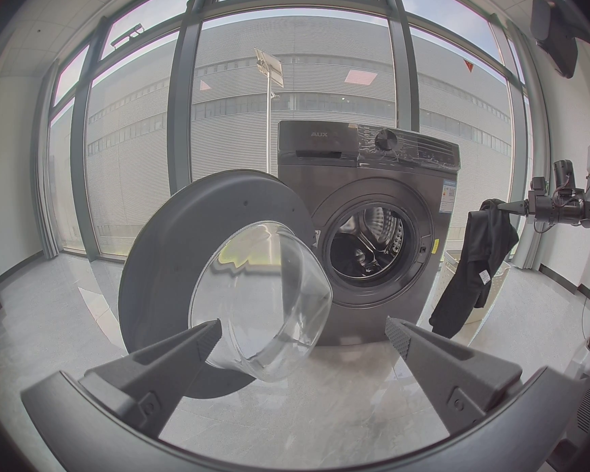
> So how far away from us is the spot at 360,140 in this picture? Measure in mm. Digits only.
411
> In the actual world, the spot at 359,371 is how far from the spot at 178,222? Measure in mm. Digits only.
765
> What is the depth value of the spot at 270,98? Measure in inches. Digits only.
36.4
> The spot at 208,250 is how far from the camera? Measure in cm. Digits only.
21.1
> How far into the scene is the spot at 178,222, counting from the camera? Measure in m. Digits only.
0.174
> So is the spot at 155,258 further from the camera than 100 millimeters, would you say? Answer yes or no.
Yes
